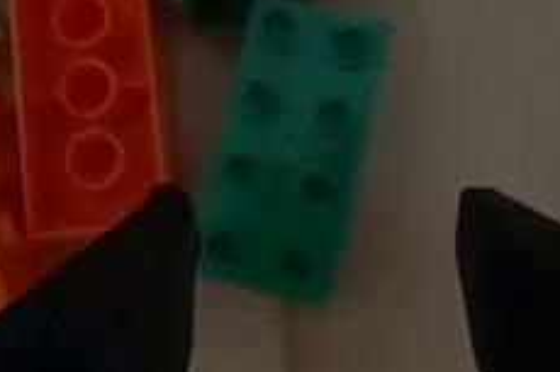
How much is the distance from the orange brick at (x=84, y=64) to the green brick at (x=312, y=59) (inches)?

2.0 inches

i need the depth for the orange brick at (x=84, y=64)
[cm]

17.6 centimeters

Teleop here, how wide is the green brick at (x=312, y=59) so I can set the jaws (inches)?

1.2 inches

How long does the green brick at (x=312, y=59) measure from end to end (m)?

0.063 meters

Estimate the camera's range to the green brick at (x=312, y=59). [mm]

174 millimeters

